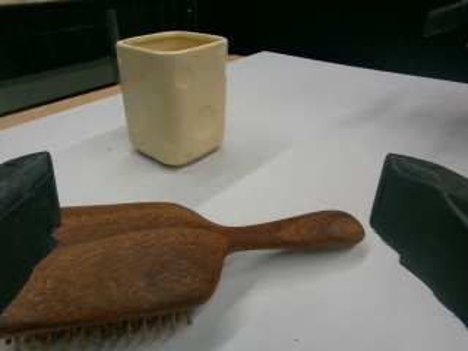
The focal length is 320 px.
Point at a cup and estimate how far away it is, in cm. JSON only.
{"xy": [174, 94], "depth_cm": 26.4}
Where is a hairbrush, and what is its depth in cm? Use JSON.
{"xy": [161, 263], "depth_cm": 16.3}
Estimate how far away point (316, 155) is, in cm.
33.0
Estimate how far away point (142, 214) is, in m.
0.193
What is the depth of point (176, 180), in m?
0.296
